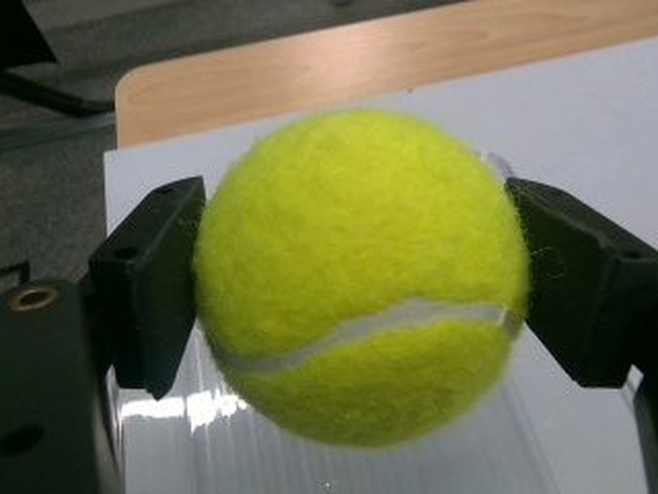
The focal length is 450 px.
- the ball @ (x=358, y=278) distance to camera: 75 millimeters
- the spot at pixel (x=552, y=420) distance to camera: 200 millimeters
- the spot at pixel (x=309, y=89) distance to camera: 333 millimeters
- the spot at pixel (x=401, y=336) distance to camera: 75 millimeters
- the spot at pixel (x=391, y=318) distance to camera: 75 millimeters
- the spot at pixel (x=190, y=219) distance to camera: 97 millimeters
